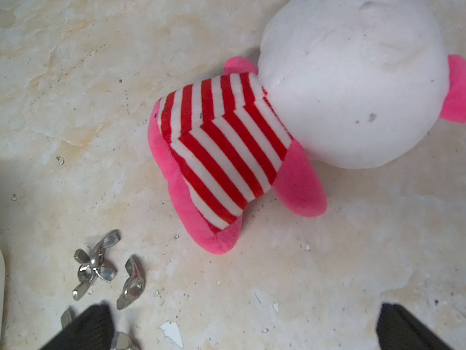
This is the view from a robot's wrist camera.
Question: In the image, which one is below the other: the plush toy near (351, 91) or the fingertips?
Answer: The fingertips

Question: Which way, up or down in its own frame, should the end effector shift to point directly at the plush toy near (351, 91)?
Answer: Up

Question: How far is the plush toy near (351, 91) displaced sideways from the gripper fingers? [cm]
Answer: Right 6.0cm

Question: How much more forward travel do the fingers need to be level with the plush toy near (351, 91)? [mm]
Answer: 83mm

